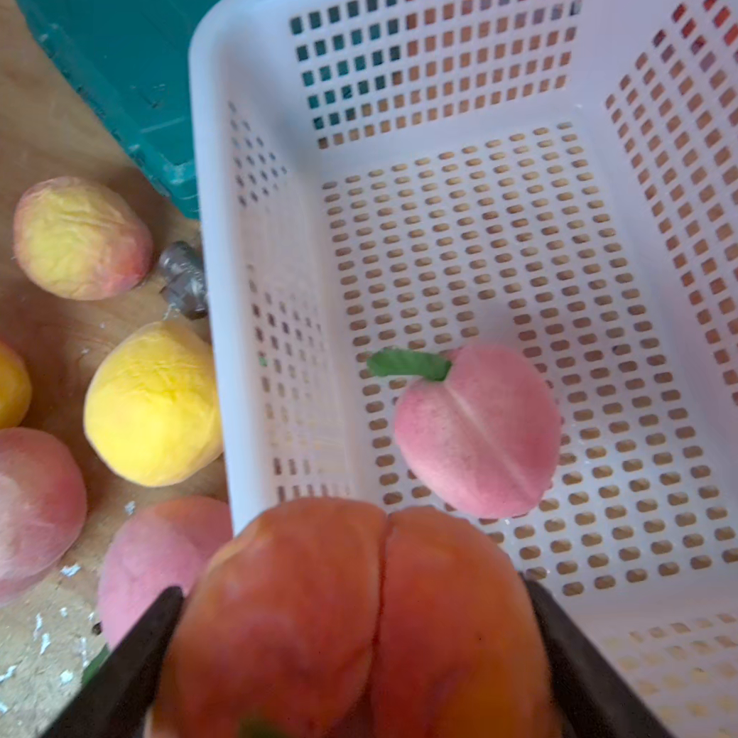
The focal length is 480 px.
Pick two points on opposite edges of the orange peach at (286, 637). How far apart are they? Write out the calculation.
Physical size: about 3.0 cm
Endpoints: (179, 624), (374, 648)
Apparent size = sqrt((374 - 179)^2 + (648 - 624)^2) = 196 px
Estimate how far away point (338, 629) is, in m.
0.07
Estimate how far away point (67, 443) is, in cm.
29.8
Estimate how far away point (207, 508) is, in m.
0.23
